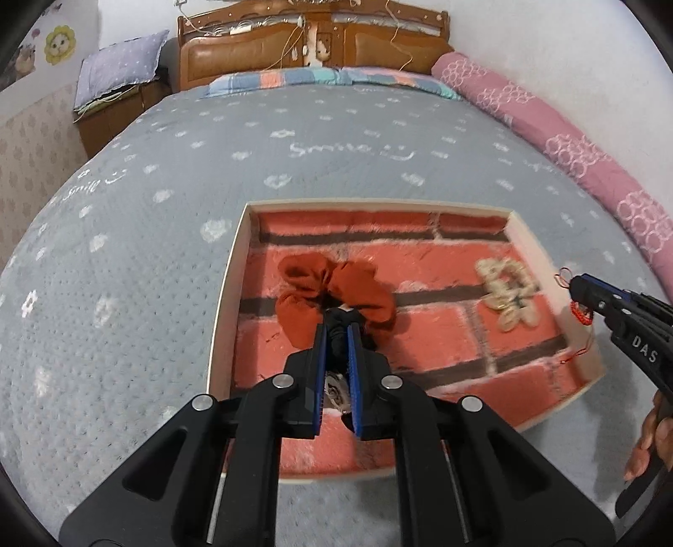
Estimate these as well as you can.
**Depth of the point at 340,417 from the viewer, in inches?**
Its depth is about 6.1 in.

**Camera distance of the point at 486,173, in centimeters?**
42.6 cm, roughly.

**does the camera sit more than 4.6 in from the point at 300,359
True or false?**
false

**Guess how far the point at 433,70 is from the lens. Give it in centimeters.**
It's 117.5 cm away.

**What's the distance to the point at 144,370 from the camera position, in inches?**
Somewhere near 6.3 in.

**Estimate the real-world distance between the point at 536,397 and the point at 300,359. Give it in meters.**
I get 0.214 m.

